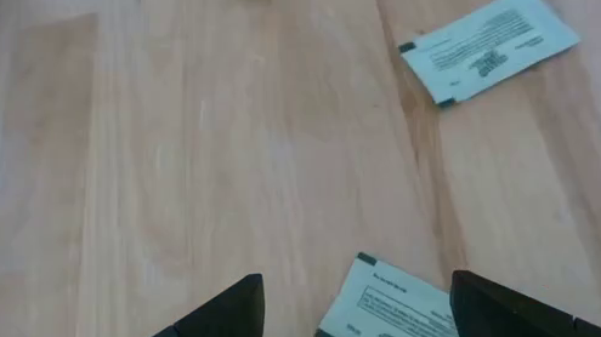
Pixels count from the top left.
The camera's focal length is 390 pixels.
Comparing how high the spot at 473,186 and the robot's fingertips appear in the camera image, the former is higher.
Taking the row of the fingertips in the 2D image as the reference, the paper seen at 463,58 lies above it.
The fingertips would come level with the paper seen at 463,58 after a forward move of 74 mm.
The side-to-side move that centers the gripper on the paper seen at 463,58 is 48 mm to the right.
